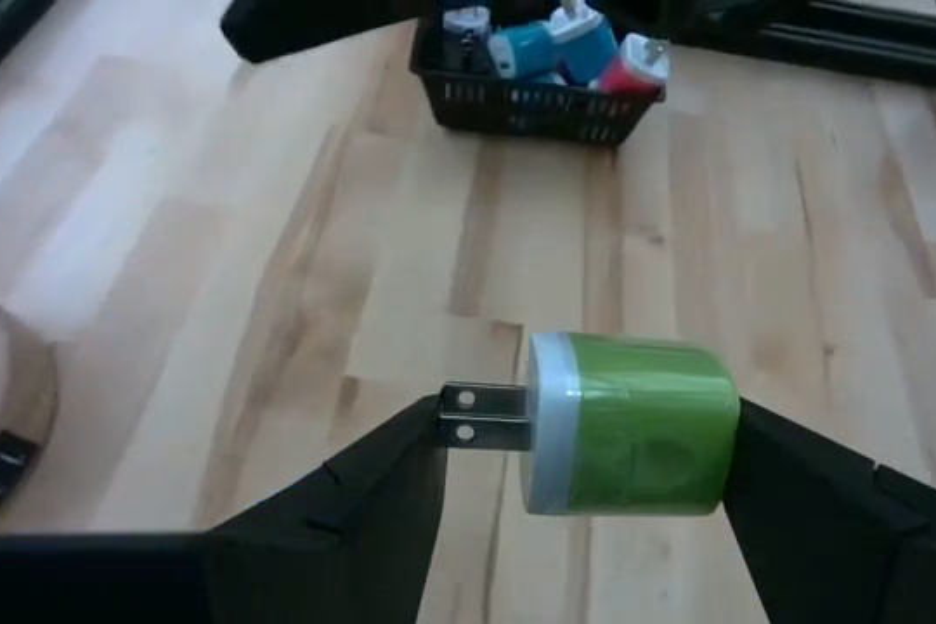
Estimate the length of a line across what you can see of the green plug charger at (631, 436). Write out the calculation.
Real size ≈ 2.9 cm
Endpoints: (630, 513), (633, 338)
Size in the image = √((633 − 630)² + (513 − 338)²) = 175 px
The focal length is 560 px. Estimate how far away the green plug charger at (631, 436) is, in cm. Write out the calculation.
Distance = focal length × real size ÷ size in the image = 560 × 2.9 ÷ 175 = 9.3 cm
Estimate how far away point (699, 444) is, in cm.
8.9
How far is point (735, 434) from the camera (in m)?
0.093
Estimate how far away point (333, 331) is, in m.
0.295
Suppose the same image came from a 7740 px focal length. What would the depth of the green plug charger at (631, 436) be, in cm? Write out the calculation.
Distance = focal length × real size ÷ size in the image = 7740 × 2.9 ÷ 175 = 128.3 cm
